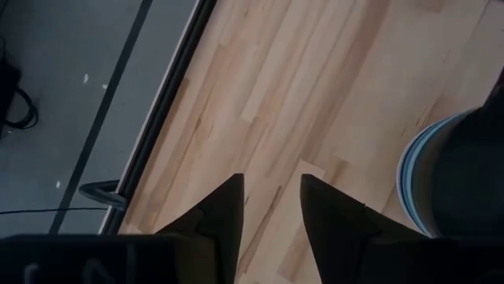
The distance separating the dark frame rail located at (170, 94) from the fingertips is 40 centimetres.
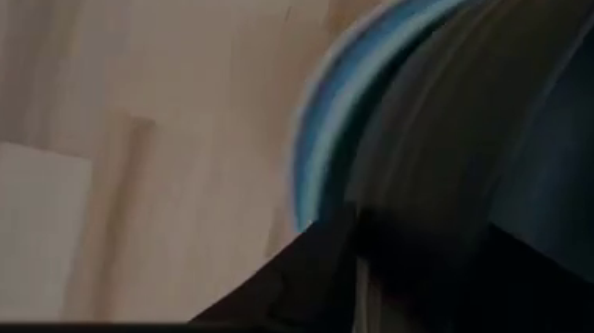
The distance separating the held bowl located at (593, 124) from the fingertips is 8 centimetres.
